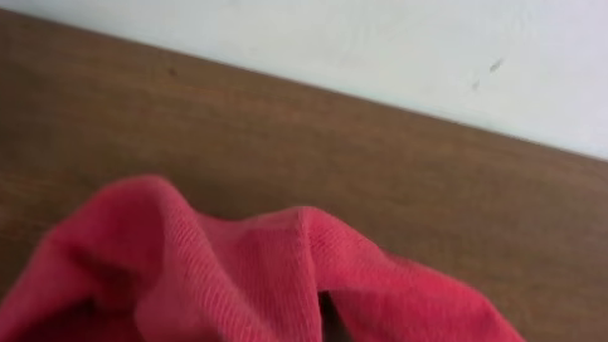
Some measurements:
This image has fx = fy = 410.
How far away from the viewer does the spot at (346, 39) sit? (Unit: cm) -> 17.5cm
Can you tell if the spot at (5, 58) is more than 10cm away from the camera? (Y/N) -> Y
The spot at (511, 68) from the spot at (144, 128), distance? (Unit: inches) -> 6.2in
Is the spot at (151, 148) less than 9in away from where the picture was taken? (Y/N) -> Y
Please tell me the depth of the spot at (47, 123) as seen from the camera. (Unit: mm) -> 140mm
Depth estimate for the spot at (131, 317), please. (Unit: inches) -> 3.6in
